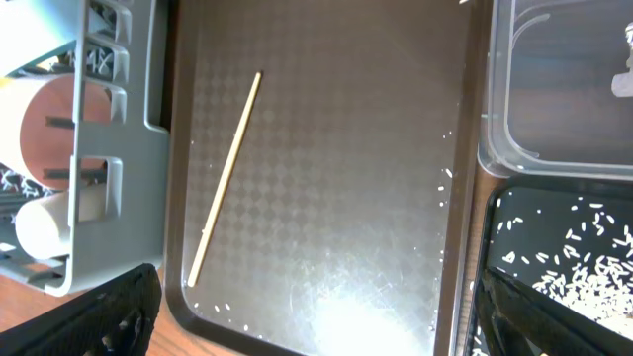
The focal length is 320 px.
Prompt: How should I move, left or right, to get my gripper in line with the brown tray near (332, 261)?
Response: right

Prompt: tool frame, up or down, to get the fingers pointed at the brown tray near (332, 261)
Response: down

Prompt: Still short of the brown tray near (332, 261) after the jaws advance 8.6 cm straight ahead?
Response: yes

